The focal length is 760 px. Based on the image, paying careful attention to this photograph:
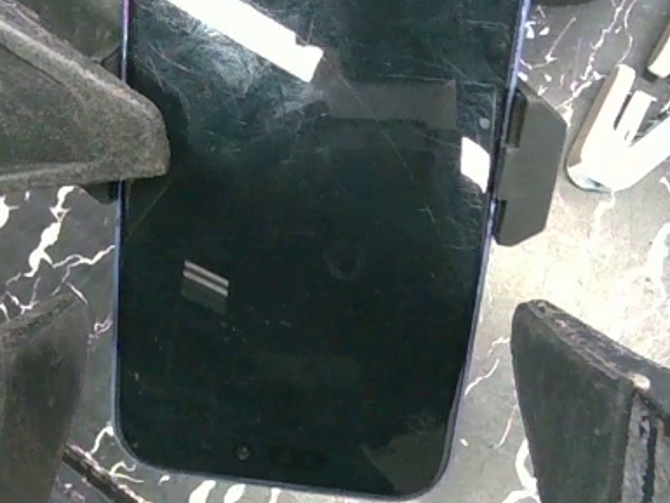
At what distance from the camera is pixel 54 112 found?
12.5 cm

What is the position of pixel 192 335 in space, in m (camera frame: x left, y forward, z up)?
(0.027, 0.146, -0.016)

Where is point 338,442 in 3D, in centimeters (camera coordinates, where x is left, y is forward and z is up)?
(-0.1, 15.1, -3.8)

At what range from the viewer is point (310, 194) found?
5.38 inches

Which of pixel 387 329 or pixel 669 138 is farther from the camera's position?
pixel 669 138

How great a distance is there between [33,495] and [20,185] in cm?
5.2

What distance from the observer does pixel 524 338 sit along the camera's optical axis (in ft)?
0.47

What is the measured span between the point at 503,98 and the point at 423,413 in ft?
0.20

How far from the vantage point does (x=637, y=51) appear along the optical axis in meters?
0.42

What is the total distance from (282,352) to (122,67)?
61 mm

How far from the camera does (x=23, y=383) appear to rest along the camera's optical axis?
0.389 ft

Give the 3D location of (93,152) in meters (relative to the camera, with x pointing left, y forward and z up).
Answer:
(0.042, 0.129, 0.017)

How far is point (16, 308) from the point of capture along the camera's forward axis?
44.4cm

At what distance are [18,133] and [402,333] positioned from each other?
0.08 meters

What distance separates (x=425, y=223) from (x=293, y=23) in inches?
1.67

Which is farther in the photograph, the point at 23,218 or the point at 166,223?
the point at 23,218

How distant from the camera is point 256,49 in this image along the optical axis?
0.13 m

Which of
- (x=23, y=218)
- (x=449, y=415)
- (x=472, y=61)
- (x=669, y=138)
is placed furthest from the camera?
(x=23, y=218)

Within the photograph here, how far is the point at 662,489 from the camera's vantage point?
8.4 centimetres

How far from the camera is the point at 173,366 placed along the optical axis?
0.485ft

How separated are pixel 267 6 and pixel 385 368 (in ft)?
0.23

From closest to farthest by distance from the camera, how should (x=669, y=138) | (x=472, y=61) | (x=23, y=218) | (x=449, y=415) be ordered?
(x=472, y=61) → (x=449, y=415) → (x=669, y=138) → (x=23, y=218)
